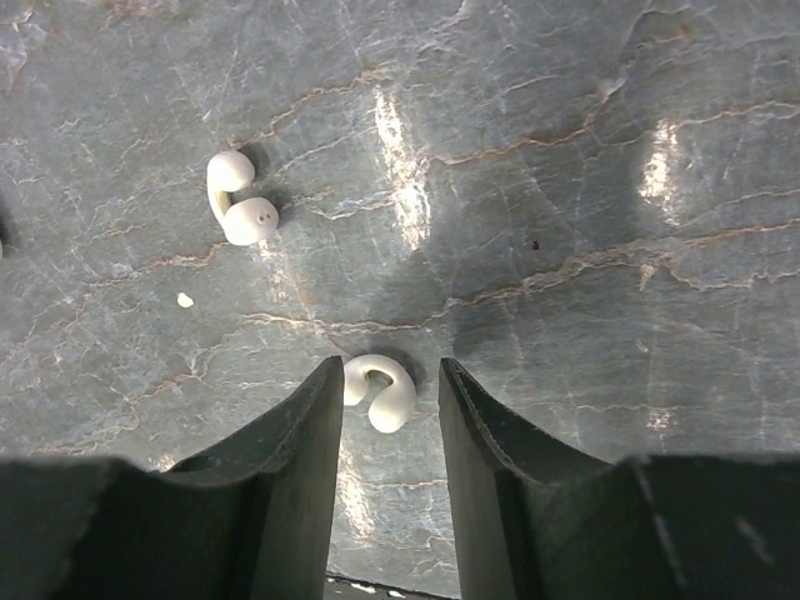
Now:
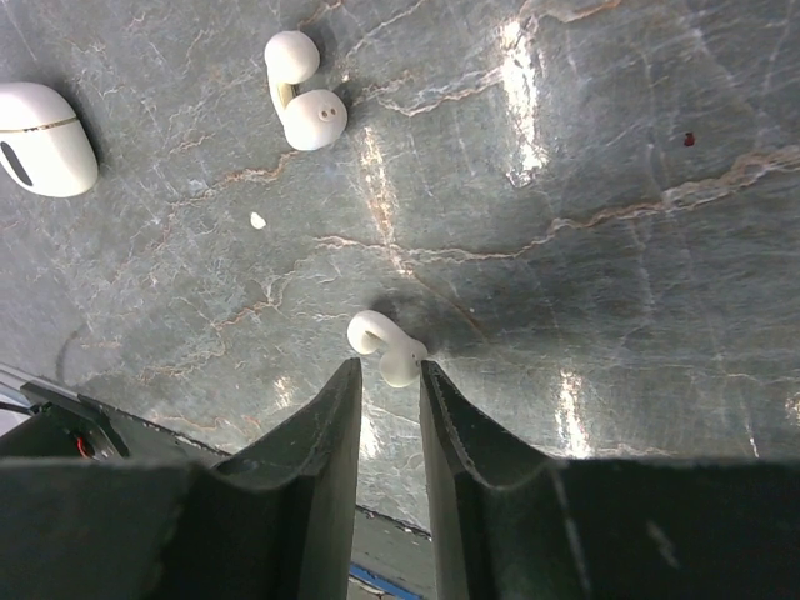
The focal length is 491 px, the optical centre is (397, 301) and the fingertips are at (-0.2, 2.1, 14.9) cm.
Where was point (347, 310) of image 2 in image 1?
[273, 377]
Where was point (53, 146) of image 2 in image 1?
out of view
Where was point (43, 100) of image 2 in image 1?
out of view
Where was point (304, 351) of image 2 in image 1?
[227, 418]
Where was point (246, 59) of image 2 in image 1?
[183, 165]
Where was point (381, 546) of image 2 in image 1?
out of view
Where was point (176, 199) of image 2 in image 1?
[95, 280]
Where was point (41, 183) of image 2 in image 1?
out of view
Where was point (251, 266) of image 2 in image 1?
[176, 341]
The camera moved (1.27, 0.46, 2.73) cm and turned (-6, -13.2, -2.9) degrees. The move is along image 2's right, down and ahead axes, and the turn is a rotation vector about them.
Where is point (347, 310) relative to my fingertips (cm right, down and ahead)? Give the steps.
In image 1: (273, 377)
Lens distortion: small
With the camera's turn undone = (273, 377) rotated by (6, 13.2, 2.9) degrees = (387, 320)
Disparity in x = 387 − 347 = 40 px
Pixels from centre = 387 − 397 = -10 px
Depth = (focal length × move right − pixels from centre × move ahead) / disparity = (491 × 1.27 − (-10) × 2.73) / 40 = (623.57 − (-27.3)) / 40 = 650.87 / 40 = 16.3 cm
Right of the camera = (x − centre x) × depth / focal length = (347 − 397) × 16.3 / 491 = -1.7 cm
Down from the camera = (y − centre y) × depth / focal length = (310 − 301) × 16.3 / 491 = 0.3 cm
From the fingertips = (right, down, depth) − fingertips = (-1.7, 0.3, 16.3) − (-0.2, 2.1, 14.9) = (-1.5, -1.8, 1.4) cm
Between the fingers? no
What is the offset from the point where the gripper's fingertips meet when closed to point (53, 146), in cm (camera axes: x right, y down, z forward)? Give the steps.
In image 1: out of view, so can't triangulate
Depth ≈ 18.7 cm
Right of the camera ≈ -13.3 cm
Down from the camera ≈ -6.0 cm
From the fingertips = (right, down, depth) − fingertips = (-13.3, -6.0, 18.7) − (-0.2, 2.1, 14.9) = (-13.1, -8.1, 3.8) cm
Between the fingers? no
